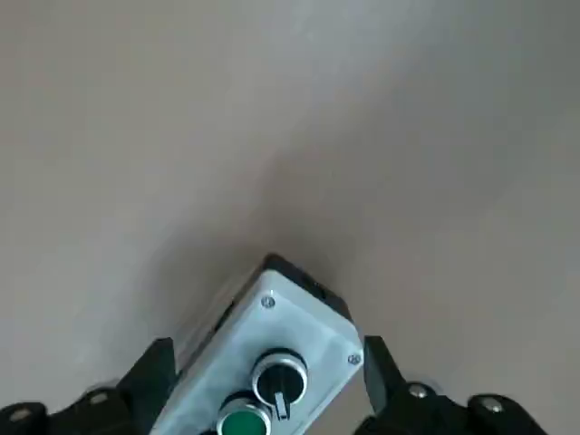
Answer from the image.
1. Before grasping the green button, what lateral and vertical alignment move is needed, in cm? Roughly is fine. Positive means right and up.
-2, -5
2. Report the distance the green button lies ahead of the fingertips along the gripper's heading. (Unit: cm) Roughly is fine.
2
